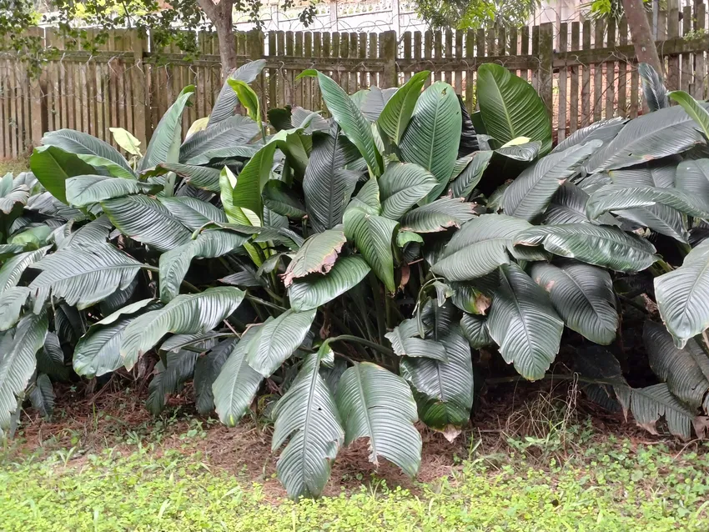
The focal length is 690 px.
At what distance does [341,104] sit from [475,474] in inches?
67.8

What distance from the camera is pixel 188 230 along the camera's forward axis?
3416 millimetres

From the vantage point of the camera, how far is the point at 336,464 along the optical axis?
9.52 ft

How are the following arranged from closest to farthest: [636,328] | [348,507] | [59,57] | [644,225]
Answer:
[348,507], [644,225], [636,328], [59,57]

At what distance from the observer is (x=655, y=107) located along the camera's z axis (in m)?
3.55

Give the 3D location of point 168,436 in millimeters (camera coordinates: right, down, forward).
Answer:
(-899, 826, 3328)

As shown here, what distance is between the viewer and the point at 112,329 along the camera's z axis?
3.12 meters

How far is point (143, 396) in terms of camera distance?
3838mm

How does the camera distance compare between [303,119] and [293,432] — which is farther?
[303,119]

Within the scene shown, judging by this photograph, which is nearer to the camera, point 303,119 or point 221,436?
point 221,436

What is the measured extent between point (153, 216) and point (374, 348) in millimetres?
1271

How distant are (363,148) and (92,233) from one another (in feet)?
4.83

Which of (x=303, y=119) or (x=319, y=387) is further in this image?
(x=303, y=119)

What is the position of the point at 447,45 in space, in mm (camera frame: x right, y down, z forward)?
(1100, -2610, 8125)

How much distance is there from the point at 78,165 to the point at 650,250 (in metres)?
2.77

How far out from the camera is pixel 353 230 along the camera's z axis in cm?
297

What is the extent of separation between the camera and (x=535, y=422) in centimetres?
307

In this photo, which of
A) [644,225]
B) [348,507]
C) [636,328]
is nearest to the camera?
[348,507]

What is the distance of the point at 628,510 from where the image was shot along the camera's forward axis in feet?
7.93

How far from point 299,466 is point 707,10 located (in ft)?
21.2

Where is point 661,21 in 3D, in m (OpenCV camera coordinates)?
(3.06, -2.45, 6.86)

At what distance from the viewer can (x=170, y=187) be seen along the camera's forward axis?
3.76m

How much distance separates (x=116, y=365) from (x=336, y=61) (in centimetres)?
617
